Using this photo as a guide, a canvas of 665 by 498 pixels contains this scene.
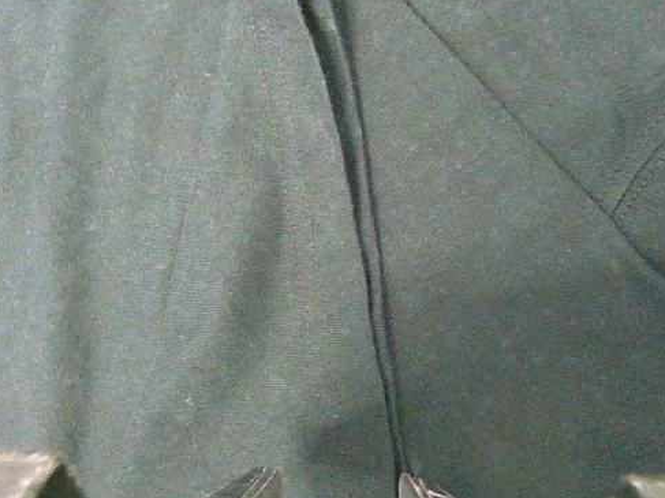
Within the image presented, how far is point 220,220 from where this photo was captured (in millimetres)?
160

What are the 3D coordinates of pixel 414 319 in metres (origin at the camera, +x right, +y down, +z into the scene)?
(0.023, 0.020, 0.150)

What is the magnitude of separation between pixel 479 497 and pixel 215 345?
8.7 cm

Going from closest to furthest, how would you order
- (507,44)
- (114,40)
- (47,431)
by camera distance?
(507,44) → (114,40) → (47,431)

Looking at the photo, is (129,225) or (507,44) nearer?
(507,44)

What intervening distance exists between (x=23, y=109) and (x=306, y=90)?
0.099 metres

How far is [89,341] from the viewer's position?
0.184 meters

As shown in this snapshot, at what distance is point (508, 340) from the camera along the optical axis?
0.467ft

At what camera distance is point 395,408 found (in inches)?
6.02

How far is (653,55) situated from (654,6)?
11 millimetres

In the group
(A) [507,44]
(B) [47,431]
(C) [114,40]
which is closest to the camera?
(A) [507,44]

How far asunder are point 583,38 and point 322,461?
0.134 m

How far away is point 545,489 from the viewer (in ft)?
0.476

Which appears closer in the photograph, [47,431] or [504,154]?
[504,154]

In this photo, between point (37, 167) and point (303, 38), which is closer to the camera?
point (303, 38)

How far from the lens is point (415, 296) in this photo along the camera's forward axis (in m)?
0.149

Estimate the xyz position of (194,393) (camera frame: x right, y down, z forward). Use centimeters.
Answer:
(-4.3, 4.5, 17.1)

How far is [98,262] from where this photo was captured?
0.178m

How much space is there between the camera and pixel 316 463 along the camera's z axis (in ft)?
0.530

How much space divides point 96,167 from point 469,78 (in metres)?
0.117

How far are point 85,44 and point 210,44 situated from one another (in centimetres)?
4.3

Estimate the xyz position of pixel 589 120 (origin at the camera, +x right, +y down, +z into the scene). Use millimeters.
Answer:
(62, -31, 127)

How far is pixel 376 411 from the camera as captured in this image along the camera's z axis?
15.4cm
